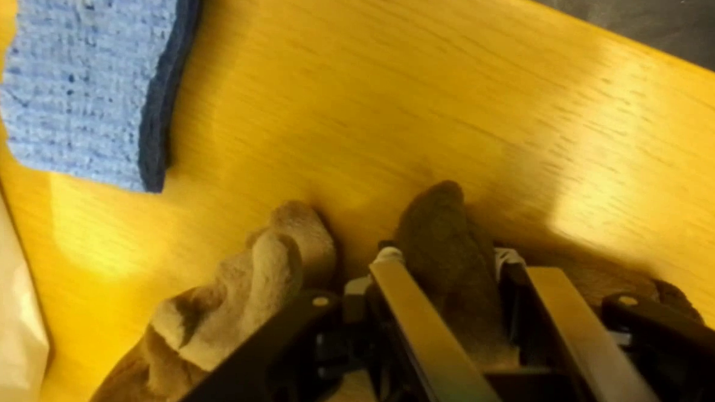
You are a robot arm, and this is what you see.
Looking through the camera, point column 411, row 330 is about 3.8 inches away.
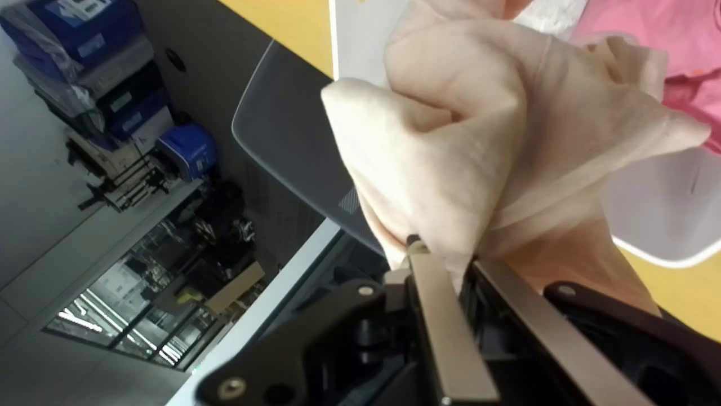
Looking through the camera, point column 63, row 239 is about 173.2 inches away.
